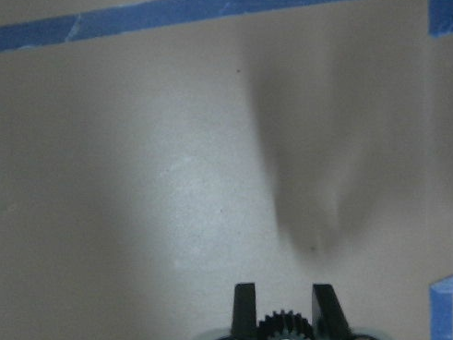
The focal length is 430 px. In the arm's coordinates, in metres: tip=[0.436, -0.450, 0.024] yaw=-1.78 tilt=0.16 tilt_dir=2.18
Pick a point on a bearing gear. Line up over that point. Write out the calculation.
Bearing gear: at (285, 333)
Spot straight below the gripper: (283, 310)
Error right in the image ~ 0.001 m
Error up in the image ~ -0.005 m
Image right, in the arm's axes = (cos(yaw), sin(yaw)) = (cos(-1.78), sin(-1.78)) = (-0.208, -0.978)
Image up, in the arm's axes = (-sin(yaw), cos(yaw)) = (0.978, -0.208)
Move = error right * image right + error up * image up = 0.001 * (-0.208, -0.978) + (-0.005) * (0.978, -0.208) = (-0.005, 0.000) m
Goal = tip + move = (0.436, -0.450) + (-0.005, 0.000) = (0.431, -0.450) m
Length of the move = sqrt((-0.005)**2 + 0.000**2) = 0.005 m
Lined up already (within 0.02 m)? 0.005 < 0.02, so yes
